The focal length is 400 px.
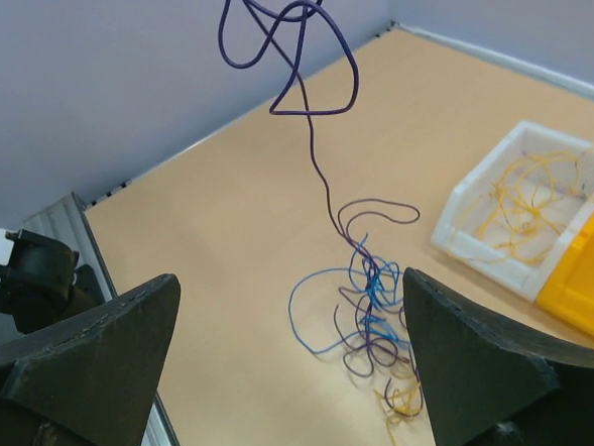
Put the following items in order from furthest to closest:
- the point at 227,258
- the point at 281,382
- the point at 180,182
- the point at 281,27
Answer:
1. the point at 281,27
2. the point at 180,182
3. the point at 227,258
4. the point at 281,382

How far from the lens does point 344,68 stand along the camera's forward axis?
775 millimetres

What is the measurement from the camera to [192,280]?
52.8 centimetres

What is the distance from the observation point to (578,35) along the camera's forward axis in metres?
0.569

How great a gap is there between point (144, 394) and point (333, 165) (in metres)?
0.518

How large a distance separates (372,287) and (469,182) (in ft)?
0.519

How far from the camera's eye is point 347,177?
1.918 ft

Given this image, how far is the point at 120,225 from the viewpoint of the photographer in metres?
0.629

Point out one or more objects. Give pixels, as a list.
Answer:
- small yellow cable (407, 398)

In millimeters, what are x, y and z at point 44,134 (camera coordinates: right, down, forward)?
(-395, -138, 627)

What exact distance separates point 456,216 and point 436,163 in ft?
0.489

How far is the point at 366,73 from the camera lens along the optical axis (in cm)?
74.7

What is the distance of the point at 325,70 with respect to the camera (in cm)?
78.6

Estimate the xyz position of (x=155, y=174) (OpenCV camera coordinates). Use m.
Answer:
(-0.245, -0.085, 0.696)

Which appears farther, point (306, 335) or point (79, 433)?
point (306, 335)

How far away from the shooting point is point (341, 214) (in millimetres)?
542

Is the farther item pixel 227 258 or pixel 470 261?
pixel 227 258

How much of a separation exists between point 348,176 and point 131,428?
19.98 inches
